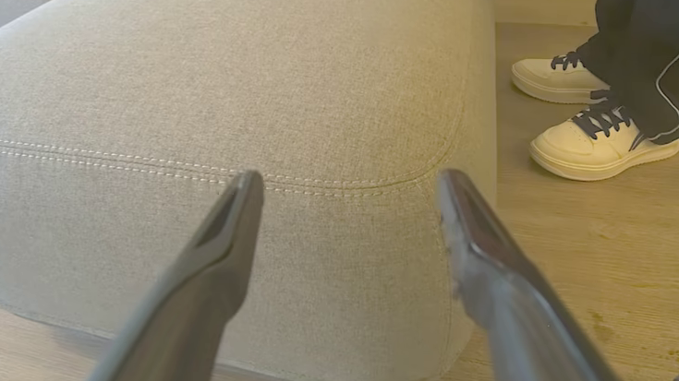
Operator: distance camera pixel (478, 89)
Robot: It's 39.3 centimeters away.
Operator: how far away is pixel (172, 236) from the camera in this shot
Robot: About 34.1 centimeters from the camera.
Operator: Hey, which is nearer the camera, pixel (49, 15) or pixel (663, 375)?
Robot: Looks like pixel (49, 15).
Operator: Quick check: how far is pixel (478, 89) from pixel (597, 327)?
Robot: Somewhere around 37.8 centimeters.
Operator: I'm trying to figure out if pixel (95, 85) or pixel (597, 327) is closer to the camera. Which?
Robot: Pixel (95, 85) is nearer the lens.
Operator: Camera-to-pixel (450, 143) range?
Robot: Estimated at 32.9 centimeters.
